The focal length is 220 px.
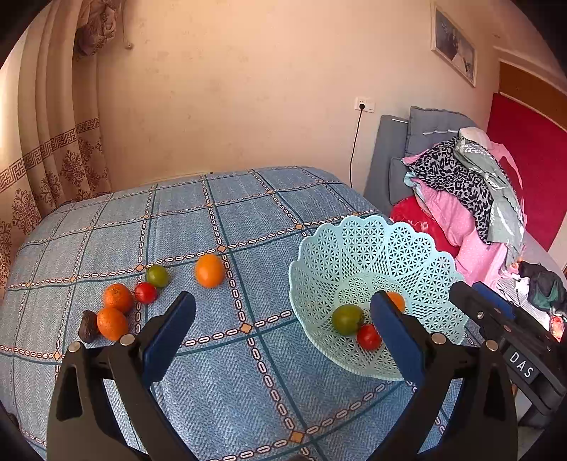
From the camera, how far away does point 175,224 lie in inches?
13.47

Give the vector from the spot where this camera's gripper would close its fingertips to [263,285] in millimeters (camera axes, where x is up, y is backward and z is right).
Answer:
(-31, -135, -21)

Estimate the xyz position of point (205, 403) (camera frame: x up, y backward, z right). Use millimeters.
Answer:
(-157, -146, -70)

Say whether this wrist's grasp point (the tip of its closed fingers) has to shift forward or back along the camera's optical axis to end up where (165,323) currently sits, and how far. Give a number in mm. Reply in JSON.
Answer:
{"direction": "back", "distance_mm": 53}

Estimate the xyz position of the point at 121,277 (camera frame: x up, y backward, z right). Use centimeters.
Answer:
(-6.2, -24.2, -22.3)

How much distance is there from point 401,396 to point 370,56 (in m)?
1.605

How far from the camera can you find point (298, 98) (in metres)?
1.039

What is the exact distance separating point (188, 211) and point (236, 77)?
87.4 centimetres

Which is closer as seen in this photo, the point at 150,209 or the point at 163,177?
the point at 150,209

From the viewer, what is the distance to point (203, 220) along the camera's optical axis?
0.357 metres

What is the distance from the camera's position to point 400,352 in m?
0.073

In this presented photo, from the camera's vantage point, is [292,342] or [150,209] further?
[150,209]

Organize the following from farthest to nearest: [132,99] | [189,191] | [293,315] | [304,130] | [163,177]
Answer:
1. [304,130]
2. [163,177]
3. [132,99]
4. [189,191]
5. [293,315]

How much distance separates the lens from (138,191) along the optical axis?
1.424 feet

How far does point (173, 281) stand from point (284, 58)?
3.822 feet

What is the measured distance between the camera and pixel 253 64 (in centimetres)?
84.7

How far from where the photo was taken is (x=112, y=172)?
0.872m

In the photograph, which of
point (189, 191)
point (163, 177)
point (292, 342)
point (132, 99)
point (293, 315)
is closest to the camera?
point (292, 342)

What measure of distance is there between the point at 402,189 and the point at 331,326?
139.9 centimetres

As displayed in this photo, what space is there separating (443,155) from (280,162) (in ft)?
3.724

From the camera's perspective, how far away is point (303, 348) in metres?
0.204

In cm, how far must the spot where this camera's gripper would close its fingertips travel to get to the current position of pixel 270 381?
11.5

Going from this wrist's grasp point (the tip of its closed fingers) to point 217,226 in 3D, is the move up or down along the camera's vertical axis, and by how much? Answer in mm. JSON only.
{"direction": "up", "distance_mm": 45}

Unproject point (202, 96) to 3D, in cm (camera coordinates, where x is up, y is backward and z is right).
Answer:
(66.1, -86.3, -38.4)

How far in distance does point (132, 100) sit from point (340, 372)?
4.006ft

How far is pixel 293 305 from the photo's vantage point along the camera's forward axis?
18.9 cm

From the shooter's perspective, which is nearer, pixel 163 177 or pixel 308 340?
pixel 308 340
